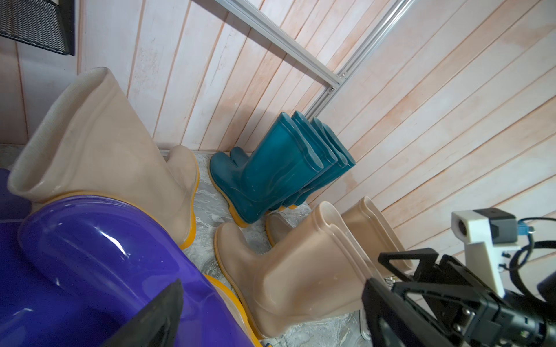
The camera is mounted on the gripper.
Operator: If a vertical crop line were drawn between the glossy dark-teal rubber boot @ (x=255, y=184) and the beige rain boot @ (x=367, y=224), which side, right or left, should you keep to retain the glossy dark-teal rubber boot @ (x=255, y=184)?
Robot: left
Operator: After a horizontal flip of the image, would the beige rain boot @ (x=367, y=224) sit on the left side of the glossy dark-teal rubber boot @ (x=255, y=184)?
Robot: yes
